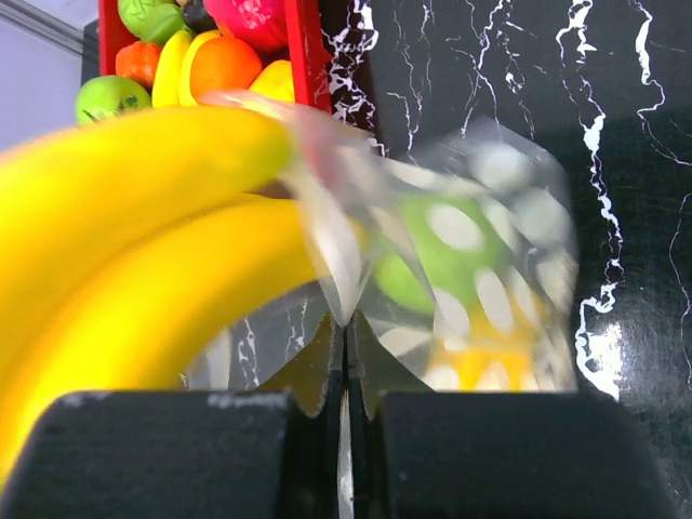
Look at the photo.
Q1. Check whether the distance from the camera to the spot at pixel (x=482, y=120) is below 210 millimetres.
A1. no

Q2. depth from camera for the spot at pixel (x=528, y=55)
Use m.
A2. That's 0.346 metres.

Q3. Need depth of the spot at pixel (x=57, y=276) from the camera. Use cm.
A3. I'd estimate 10.1 centimetres.

